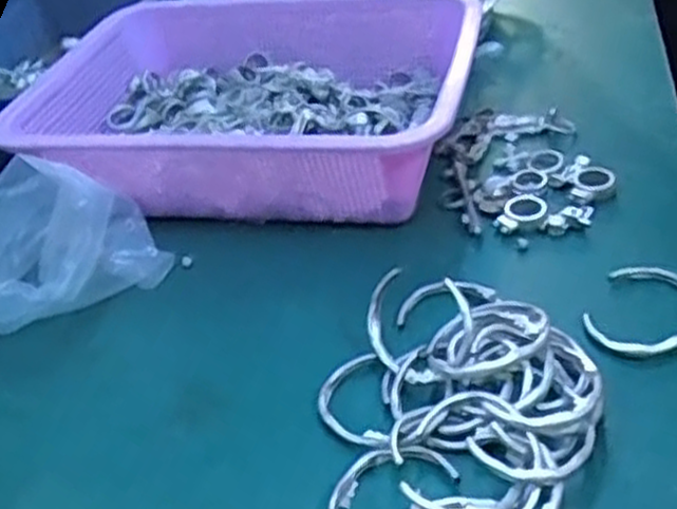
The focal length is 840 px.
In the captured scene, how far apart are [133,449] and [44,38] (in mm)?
537

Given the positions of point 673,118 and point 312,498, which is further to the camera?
point 673,118

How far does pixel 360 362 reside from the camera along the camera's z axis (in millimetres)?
436

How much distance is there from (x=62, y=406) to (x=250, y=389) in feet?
0.33

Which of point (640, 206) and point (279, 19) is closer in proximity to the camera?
point (640, 206)

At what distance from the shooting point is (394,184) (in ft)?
1.64

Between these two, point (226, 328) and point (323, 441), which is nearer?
point (323, 441)

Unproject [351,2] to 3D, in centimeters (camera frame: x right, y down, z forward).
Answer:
(1.0, -19.2, 64.1)

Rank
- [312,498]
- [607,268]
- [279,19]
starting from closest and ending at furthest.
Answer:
[312,498] < [607,268] < [279,19]

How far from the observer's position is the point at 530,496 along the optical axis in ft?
1.14

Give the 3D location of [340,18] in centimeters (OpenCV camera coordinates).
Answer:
(0.2, -18.2, 64.8)

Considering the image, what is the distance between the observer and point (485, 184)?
55.3cm

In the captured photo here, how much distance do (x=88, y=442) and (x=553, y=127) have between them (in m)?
0.38

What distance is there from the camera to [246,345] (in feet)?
1.57

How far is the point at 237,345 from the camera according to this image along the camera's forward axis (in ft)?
1.57

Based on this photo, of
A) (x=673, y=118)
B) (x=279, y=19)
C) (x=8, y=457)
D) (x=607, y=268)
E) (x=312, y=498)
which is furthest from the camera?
(x=279, y=19)

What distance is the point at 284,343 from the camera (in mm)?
473

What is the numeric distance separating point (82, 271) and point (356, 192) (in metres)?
0.17

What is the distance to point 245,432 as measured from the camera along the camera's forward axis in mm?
425

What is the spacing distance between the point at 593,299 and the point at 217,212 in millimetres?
249

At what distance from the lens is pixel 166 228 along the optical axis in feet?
1.85

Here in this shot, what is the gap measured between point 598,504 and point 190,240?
310 mm

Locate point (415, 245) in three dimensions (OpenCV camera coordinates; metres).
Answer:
(0.047, -0.005, 0.514)
